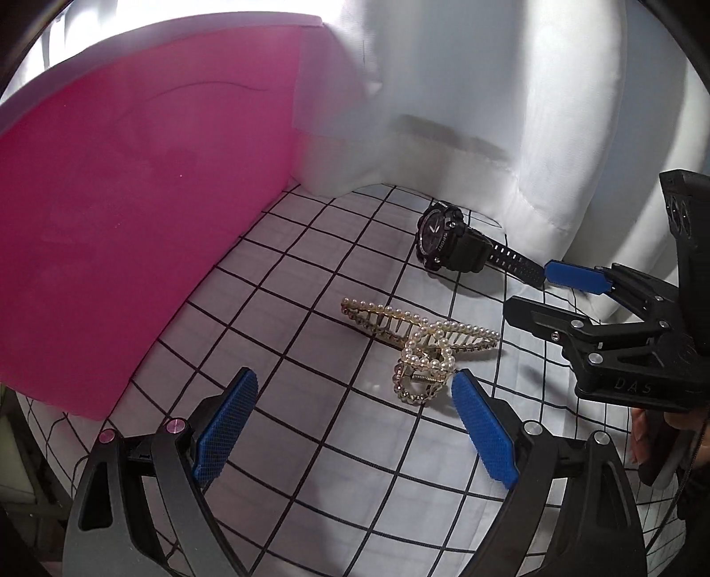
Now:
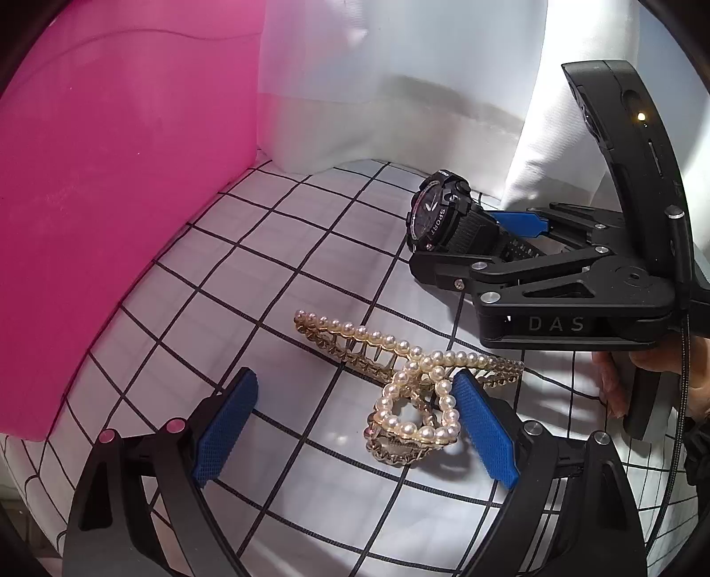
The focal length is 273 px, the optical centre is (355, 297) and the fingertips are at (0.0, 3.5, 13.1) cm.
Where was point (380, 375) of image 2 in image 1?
[400, 342]
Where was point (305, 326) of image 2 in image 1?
[348, 308]
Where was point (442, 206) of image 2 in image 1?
[444, 230]
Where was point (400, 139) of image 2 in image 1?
[405, 168]
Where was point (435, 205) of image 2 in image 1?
[437, 228]
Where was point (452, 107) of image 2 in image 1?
[447, 142]
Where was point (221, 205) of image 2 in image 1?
[265, 222]
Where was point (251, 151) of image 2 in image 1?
[285, 178]
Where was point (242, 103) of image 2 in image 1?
[280, 141]
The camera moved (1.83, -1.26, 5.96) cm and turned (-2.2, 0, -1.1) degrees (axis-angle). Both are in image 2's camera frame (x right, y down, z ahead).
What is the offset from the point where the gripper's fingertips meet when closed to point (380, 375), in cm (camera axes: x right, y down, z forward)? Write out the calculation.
Match in image 1: (400, 342)
Lens distortion: small
Corrected for the turn = (400, 342) rotated by (2.2, 0, 1.1) degrees = (399, 332)
Shift in y = 332 − 375 = -43 px
Pixels from centre = 332 − 297 = 35 px
Depth = (focal length × move down − pixels from centre × move ahead) / shift = (273 × (-1.26) − 35 × 5.96) / (-43) = (-343.98 − 208.6) / (-43) = -552.58 / (-43) = 12.9 cm
Right of the camera = (x − centre x) × depth / focal length = (380 − 355) × 12.9 / 273 = 1.2 cm
Down from the camera = (y − centre y) × depth / focal length = (375 − 297) × 12.9 / 273 = 3.7 cm
From the fingertips = (right, down, depth) − fingertips = (1.2, 3.7, 12.9) − (0.0, 3.5, 13.1) = (1.2, 0.2, -0.2) cm
Would closing now pinch that exact spot? yes
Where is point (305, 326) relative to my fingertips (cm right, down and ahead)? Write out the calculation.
Match in image 1: (348, 308)
Lens distortion: small
Corrected for the turn = (348, 308) rotated by (2.2, 0, 1.1) degrees = (348, 297)
Shift in x = 348 − 305 = 43 px
Pixels from centre = 348 − 355 = -7 px
Depth = (focal length × move right − pixels from centre × move ahead) / shift = (273 × 1.83 − (-7) × 5.96) / 43 = (499.59 − (-41.72)) / 43 = 541.31 / 43 = 12.6 cm
Right of the camera = (x − centre x) × depth / focal length = (305 − 355) × 12.6 / 273 = -2.3 cm
Down from the camera = (y − centre y) × depth / focal length = (326 − 297) × 12.6 / 273 = 1.3 cm
From the fingertips = (right, down, depth) − fingertips = (-2.3, 1.3, 12.6) − (0.0, 3.5, 13.1) = (-2.3, -2.2, -0.5) cm
Would closing now pinch that exact spot? no
